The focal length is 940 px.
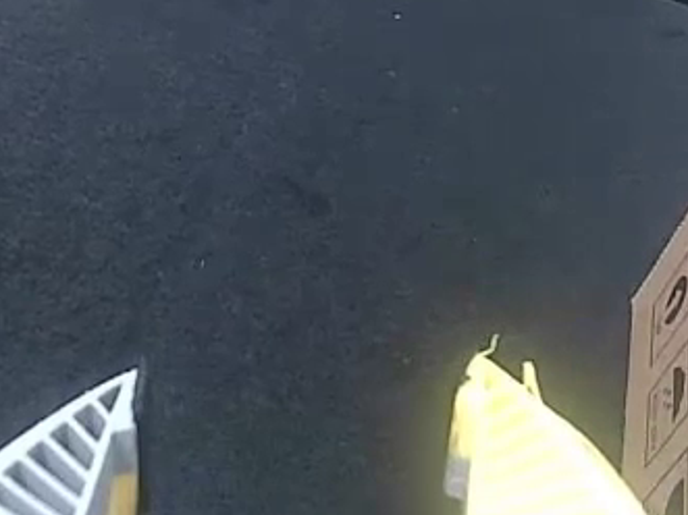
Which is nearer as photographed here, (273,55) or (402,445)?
(402,445)

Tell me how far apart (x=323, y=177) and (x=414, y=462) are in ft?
0.353

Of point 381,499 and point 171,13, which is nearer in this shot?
point 381,499

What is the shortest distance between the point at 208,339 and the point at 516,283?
9.9 cm

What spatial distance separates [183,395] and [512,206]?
0.446ft

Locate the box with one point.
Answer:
(676, 378)

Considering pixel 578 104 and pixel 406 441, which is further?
pixel 578 104

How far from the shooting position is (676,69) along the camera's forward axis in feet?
1.311

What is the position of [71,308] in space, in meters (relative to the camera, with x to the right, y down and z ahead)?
(-0.075, 0.014, 0.255)

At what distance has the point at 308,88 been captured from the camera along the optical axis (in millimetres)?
347

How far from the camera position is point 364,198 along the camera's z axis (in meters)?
0.310

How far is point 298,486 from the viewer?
0.763 ft

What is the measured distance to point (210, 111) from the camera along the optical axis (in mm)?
327

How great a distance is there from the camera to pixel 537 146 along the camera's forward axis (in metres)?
0.347

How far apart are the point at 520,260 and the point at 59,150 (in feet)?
0.497

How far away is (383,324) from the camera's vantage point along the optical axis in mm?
274

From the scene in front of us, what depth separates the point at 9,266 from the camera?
26.1cm

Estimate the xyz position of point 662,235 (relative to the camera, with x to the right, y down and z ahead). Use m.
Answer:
(0.105, -0.007, 0.326)
